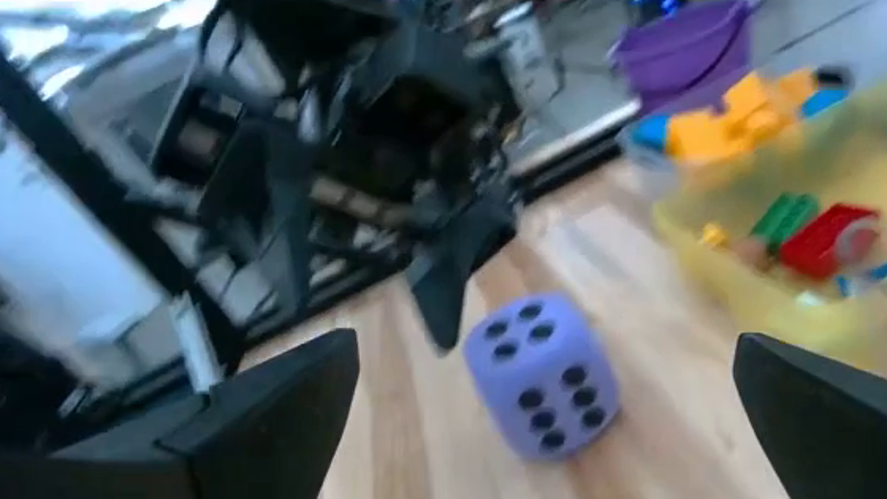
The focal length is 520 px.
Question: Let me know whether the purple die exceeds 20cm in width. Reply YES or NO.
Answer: NO

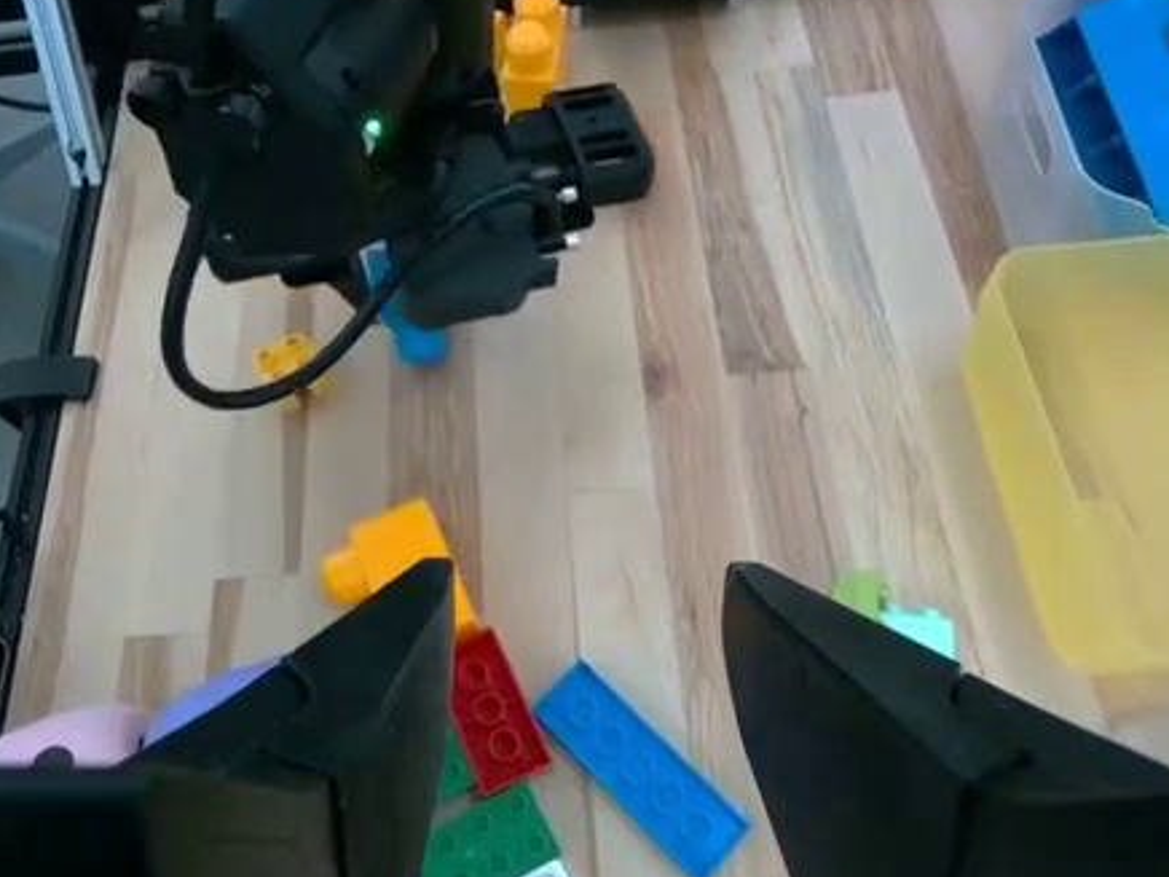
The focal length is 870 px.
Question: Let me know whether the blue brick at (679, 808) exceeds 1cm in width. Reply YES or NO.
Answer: YES

